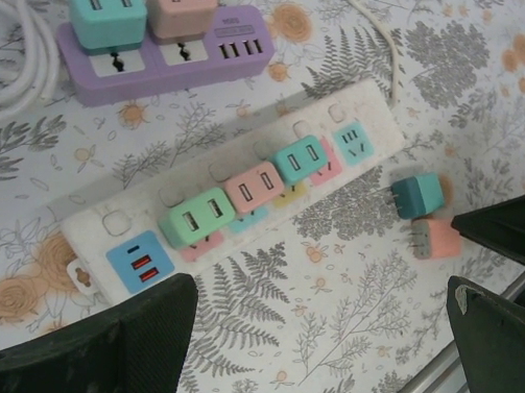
forward distance from the gripper tips along the tool axis to the teal plug at 300,158	15 cm
lateral correction for the green plug at 195,219	Left
the green plug at 195,219 approach depth from fingertips	9 cm
lateral correction for the pink plug at 255,187	Left
left or right from the jaws to the teal plug at 300,158	Left
